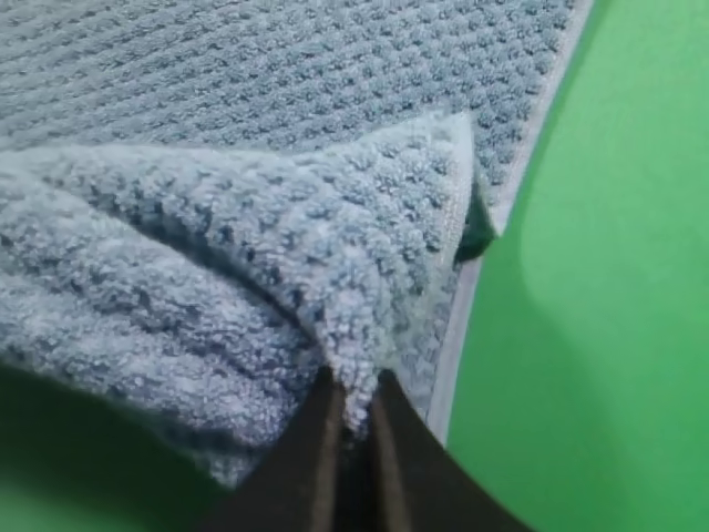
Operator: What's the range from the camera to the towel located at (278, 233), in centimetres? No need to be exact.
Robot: Around 14 centimetres.
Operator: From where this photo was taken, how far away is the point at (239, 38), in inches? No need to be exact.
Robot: Around 9 inches.
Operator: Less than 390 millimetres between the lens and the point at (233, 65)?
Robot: Yes.
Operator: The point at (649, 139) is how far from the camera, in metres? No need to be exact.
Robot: Around 0.20 metres.
